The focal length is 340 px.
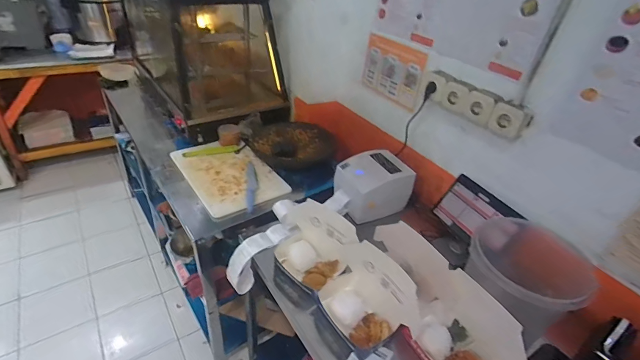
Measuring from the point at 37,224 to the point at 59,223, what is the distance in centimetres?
11.3

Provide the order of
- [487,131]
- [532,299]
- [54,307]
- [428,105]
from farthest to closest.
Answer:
[54,307], [428,105], [487,131], [532,299]

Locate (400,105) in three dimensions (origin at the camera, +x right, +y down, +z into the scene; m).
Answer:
(0.291, -0.269, 1.221)

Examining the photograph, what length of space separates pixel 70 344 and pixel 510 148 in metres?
2.001

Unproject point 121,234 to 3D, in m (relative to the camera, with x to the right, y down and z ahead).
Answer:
(-1.236, 0.338, 2.102)

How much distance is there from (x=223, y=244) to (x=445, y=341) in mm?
975

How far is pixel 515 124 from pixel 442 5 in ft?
1.506

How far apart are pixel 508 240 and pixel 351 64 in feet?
2.808

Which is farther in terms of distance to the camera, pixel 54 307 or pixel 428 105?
pixel 54 307

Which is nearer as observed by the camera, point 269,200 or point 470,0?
point 470,0

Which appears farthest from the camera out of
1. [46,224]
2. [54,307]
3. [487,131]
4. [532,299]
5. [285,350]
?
[46,224]

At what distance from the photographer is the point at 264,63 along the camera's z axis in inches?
56.15

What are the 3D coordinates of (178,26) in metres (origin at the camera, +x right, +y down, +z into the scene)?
(-0.495, -0.536, 1.184)

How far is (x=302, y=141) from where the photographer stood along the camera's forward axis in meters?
1.432

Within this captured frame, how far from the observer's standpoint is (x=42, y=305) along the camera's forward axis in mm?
1713

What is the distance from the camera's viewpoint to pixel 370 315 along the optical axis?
82.4 cm

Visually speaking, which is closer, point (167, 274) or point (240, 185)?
point (240, 185)

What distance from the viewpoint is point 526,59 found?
82.4cm

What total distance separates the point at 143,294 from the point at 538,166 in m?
1.899

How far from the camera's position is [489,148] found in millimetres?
980

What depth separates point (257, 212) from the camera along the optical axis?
1.156 meters

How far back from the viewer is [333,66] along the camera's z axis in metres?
1.416

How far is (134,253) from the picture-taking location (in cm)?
199.6
